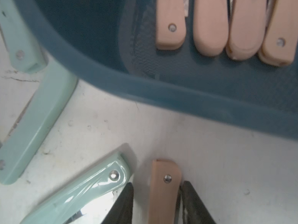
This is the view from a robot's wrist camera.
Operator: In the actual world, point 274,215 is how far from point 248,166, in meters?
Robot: 0.036 meters.
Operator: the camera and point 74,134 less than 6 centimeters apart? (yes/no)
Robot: No.
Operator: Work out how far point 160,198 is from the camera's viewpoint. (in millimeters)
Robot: 90 millimeters.
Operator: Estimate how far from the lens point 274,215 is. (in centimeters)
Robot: 9.1 centimeters.
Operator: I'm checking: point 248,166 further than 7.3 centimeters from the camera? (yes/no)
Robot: Yes.
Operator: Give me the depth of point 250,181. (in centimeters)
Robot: 9.3 centimeters.
